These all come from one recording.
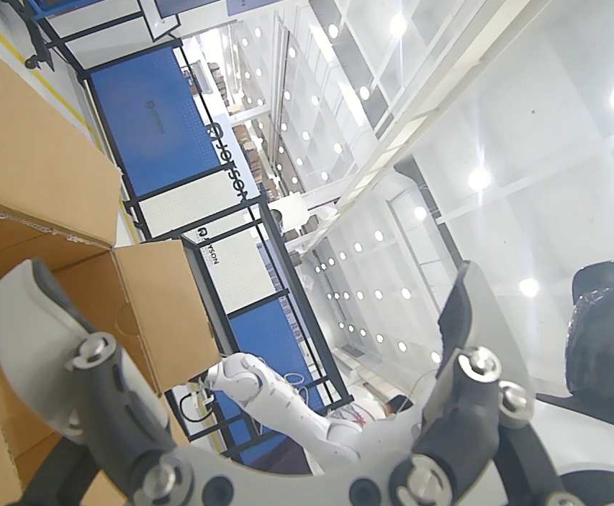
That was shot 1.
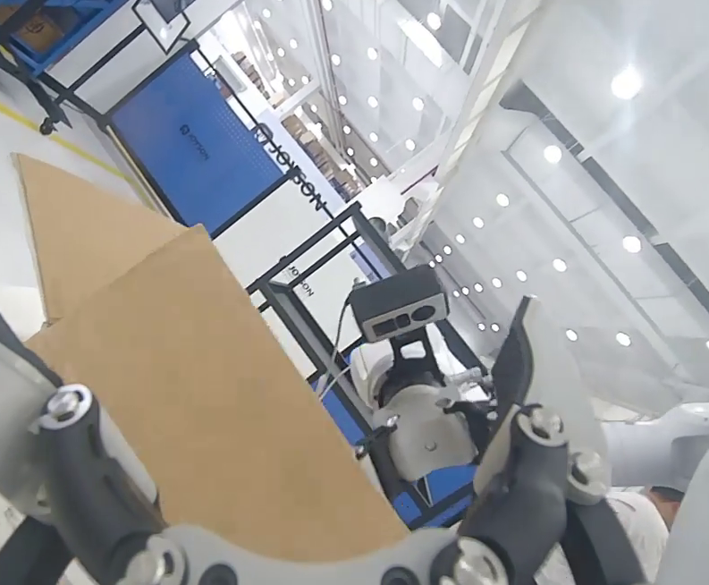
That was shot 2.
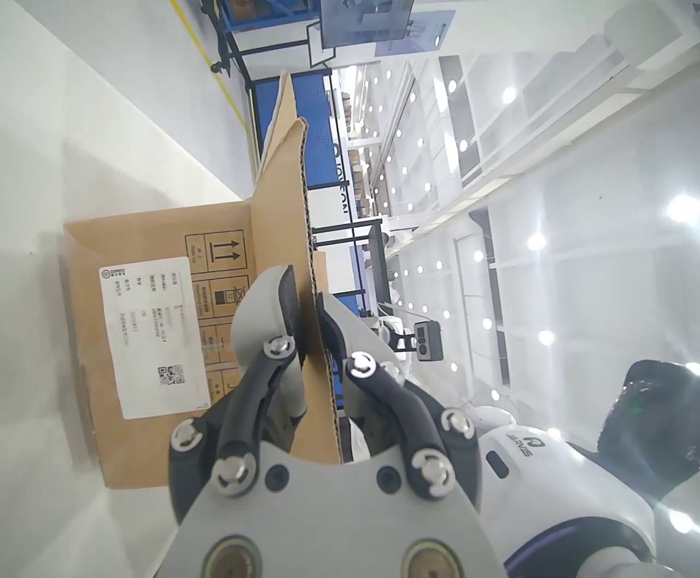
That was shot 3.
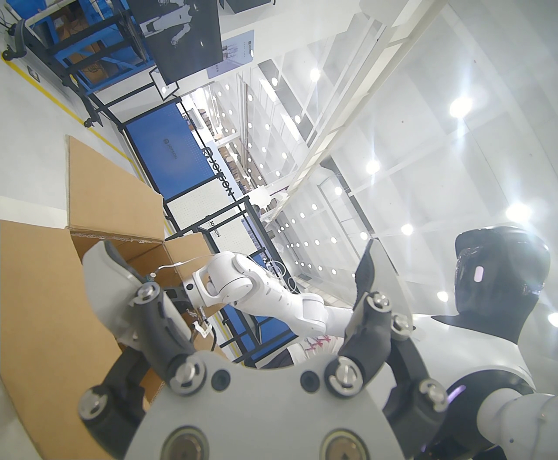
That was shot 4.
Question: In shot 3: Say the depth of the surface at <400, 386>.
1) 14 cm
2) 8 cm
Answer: 2)

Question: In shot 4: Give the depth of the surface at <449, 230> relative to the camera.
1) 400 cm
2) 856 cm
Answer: 1)

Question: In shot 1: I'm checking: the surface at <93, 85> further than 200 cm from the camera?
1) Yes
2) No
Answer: 1)

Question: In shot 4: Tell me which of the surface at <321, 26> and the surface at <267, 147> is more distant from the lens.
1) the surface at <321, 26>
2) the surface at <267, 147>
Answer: 2)

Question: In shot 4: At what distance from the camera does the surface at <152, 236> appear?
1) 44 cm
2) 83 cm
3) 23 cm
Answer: 1)

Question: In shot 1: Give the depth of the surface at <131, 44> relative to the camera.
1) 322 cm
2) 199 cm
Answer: 1)

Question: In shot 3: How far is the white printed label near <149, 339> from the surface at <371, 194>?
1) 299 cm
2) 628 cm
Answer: 2)

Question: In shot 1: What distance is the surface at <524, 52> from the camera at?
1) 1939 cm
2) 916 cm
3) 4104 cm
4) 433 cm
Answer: 4)

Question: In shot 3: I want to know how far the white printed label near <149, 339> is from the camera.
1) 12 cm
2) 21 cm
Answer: 2)

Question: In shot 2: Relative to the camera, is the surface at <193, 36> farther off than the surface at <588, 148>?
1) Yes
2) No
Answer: 2)

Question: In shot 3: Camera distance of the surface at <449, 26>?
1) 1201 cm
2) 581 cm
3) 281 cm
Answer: 3)

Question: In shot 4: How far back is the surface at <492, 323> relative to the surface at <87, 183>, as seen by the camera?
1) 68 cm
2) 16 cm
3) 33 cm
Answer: 2)

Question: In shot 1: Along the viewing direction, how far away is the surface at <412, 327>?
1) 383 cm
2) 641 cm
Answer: 2)

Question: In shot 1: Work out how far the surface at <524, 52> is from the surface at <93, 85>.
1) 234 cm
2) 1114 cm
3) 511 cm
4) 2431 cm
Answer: 3)

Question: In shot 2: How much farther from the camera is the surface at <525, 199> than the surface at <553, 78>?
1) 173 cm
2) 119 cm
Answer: 2)

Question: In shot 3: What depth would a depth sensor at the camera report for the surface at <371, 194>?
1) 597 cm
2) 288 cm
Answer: 1)

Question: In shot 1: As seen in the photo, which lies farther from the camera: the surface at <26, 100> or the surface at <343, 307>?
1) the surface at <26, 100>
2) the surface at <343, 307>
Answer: 2)

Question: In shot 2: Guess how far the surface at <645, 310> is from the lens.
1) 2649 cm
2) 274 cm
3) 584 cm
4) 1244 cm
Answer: 3)

